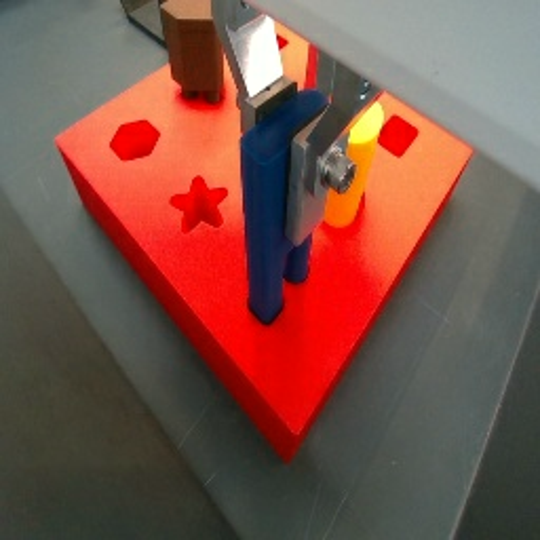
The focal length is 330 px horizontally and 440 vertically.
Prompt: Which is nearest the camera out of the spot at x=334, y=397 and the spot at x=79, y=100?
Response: The spot at x=334, y=397

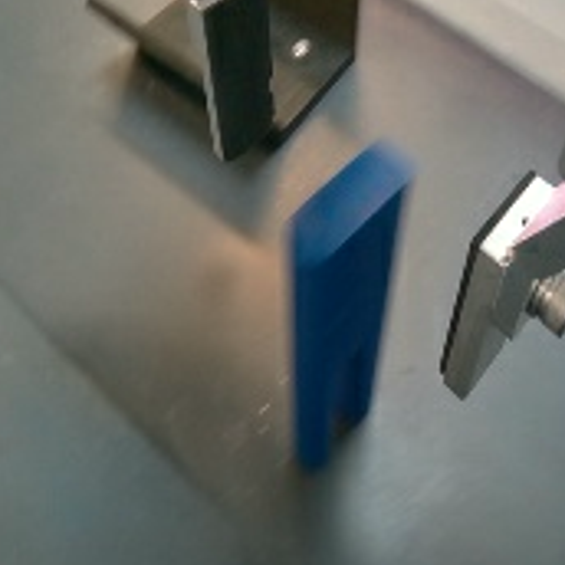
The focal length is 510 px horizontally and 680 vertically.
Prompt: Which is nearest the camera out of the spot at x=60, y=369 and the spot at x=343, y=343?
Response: The spot at x=343, y=343

